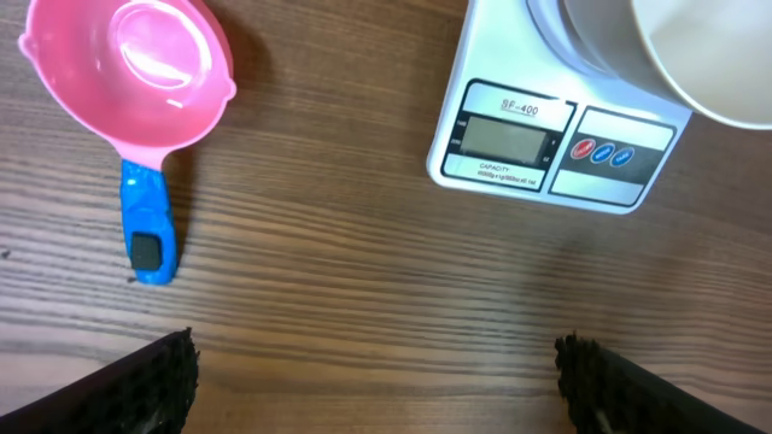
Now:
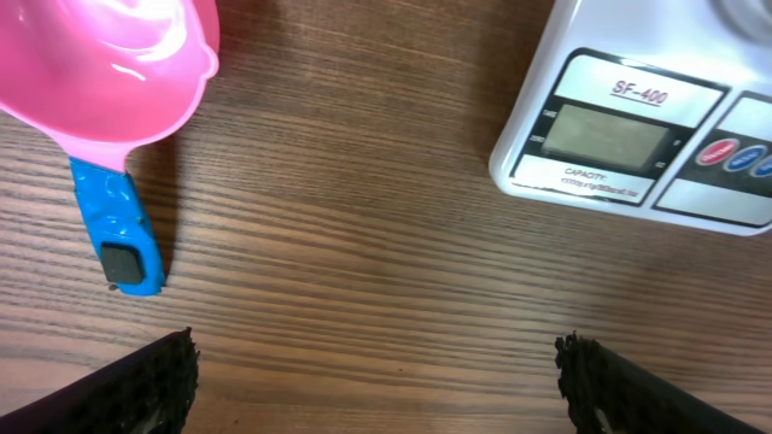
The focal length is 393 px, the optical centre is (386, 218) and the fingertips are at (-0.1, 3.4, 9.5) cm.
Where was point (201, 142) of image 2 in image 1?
[212, 155]
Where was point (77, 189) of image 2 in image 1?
[122, 186]
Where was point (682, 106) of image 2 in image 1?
[550, 117]
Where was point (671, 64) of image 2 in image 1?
[535, 88]
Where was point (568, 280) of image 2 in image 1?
[501, 261]
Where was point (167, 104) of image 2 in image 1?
[195, 120]
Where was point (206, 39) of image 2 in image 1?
[227, 72]
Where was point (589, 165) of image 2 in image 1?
[496, 161]
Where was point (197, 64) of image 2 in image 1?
[220, 90]
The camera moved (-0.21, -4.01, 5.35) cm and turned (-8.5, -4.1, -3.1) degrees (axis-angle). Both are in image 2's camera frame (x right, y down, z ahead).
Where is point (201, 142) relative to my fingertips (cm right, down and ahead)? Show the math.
Same point in image 1: (212, 155)
Lens distortion: small
Without the rotation = (212, 155) rotated by (8.5, 4.1, 3.1) degrees = (244, 87)
Shift in y = 87 - 142 = -55 px
Pixels from centre = 87 - 218 = -131 px
Depth = (focal length · move down - pixels from centre · move ahead) / shift = (393 · (-4.01) - (-131) · 5.35) / (-55) = (-1575.93 - (-700.85)) / (-55) = -875.08 / (-55) = 15.9 cm
Right of the camera = (x - centre x) · depth / focal length = (201 - 386) · 15.9 / 393 = -7.5 cm
Down from the camera = (y - centre y) · depth / focal length = (142 - 218) · 15.9 / 393 = -3.1 cm
From the fingertips = (right, down, depth) - fingertips = (-7.5, -3.1, 15.9) - (-0.1, 3.4, 9.5) = (-7.4, -6.5, 6.4) cm
Would the fingertips close on that exact spot? no
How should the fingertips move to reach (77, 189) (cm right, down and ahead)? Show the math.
Same point in image 1: (122, 186)
Lens distortion: small
Without the rotation = (122, 186) rotated by (8.5, 4.1, 3.1) degrees = (159, 116)
Shift in x = 159 - 77 = 82 px
Pixels from centre = 159 - 386 = -227 px
Depth = (focal length · move right - pixels from centre · move ahead) / shift = (393 · (-0.21) - (-227) · 5.35) / 82 = (-82.53 - (-1214.45)) / 82 = 1131.92 / 82 = 13.8 cm
Right of the camera ≈ -11.0 cm
Down from the camera ≈ -1.0 cm
From the fingertips = (right, down, depth) - fingertips = (-11.0, -1.0, 13.8) - (-0.1, 3.4, 9.5) = (-10.9, -4.4, 4.3) cm
Would the fingertips close on that exact spot? no
